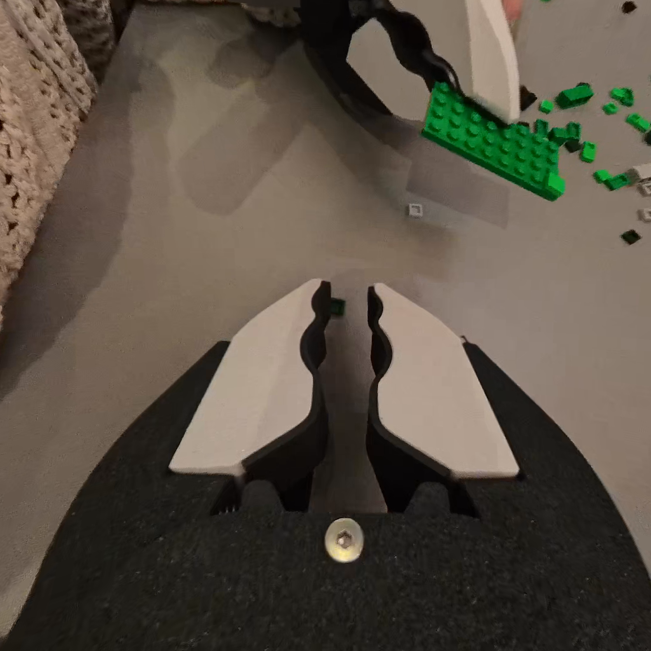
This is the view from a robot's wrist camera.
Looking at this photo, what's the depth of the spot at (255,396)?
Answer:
The camera is 3.1 inches from the spot at (255,396).
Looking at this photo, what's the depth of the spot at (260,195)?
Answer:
The camera is 7.2 inches from the spot at (260,195).
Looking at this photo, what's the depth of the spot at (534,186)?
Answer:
The camera is 5.0 inches from the spot at (534,186).
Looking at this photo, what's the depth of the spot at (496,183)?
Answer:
The camera is 7.8 inches from the spot at (496,183).
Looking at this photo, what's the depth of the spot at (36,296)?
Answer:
The camera is 6.3 inches from the spot at (36,296).
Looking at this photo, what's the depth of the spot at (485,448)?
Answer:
The camera is 2.6 inches from the spot at (485,448).
